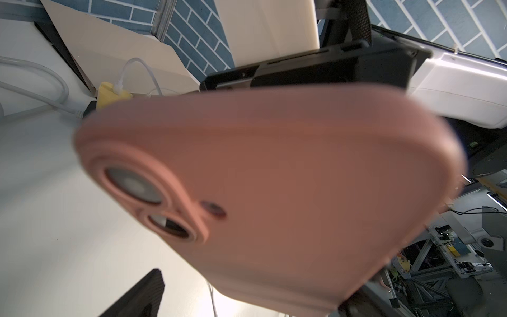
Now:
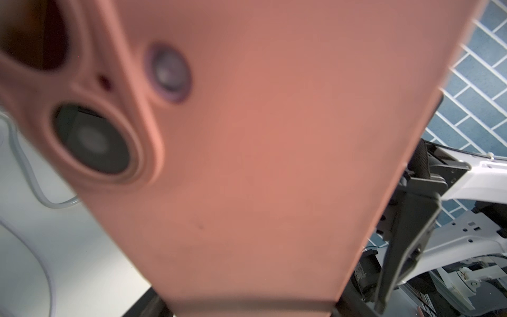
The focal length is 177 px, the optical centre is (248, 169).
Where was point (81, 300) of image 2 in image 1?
out of view
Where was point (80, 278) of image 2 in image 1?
out of view
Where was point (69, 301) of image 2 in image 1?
out of view
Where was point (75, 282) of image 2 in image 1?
out of view
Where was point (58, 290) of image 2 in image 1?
out of view
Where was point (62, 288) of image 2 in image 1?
out of view
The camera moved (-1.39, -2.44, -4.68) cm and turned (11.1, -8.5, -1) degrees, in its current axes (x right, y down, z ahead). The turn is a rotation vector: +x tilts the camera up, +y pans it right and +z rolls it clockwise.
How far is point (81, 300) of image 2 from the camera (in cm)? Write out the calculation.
Match in image 1: out of view, so can't triangulate
Estimated depth ≈ 22.2 cm
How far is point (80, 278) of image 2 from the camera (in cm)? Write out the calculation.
Match in image 1: out of view, so can't triangulate
Estimated depth ≈ 23.3 cm
